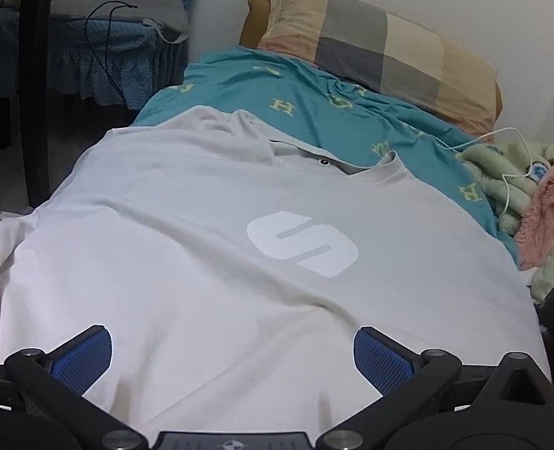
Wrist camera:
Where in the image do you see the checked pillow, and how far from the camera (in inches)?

(377,42), 34.7 inches

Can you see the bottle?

no

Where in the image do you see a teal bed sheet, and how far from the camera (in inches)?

(331,108), 27.0 inches

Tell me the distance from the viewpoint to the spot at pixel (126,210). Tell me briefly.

It's roughly 11.8 inches from the lens.

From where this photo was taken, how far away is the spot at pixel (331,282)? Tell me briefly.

Approximately 11.9 inches.

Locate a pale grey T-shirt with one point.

(209,271)

